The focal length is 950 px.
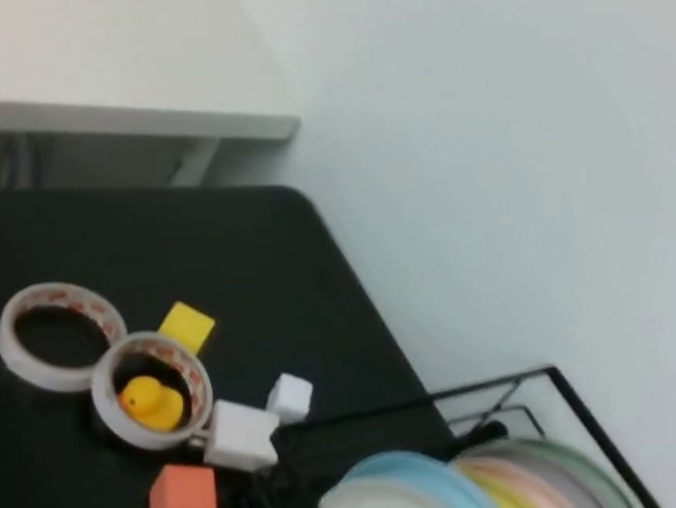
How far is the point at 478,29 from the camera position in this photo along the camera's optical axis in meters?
0.864

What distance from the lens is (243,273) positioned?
0.882m

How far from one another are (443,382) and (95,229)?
35.9 centimetres

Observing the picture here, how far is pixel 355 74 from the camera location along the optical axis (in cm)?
100.5

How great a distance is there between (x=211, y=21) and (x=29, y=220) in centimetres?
39.9

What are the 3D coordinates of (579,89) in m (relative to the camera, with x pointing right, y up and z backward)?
(0.197, 0.135, -0.780)

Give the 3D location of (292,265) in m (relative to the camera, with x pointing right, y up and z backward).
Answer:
(-0.044, -0.011, -0.916)

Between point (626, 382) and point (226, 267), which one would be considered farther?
point (226, 267)

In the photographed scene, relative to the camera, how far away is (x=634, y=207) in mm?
746

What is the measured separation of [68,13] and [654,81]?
607mm

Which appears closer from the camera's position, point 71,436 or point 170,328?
point 71,436

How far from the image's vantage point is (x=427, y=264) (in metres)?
0.937

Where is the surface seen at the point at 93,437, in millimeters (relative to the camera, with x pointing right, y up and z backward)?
(-177, -134, -702)

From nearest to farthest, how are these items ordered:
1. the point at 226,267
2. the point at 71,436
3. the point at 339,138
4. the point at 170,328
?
the point at 71,436 → the point at 170,328 → the point at 226,267 → the point at 339,138

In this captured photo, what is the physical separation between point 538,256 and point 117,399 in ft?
1.221

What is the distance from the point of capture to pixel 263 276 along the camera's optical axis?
890mm

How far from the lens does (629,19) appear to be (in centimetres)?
73.9

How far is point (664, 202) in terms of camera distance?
726 mm

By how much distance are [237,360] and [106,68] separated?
357 mm

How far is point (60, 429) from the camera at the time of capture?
69.7 cm

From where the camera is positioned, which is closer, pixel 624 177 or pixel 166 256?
pixel 624 177

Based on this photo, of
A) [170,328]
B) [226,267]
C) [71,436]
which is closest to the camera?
[71,436]

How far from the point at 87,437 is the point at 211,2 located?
24.36 inches
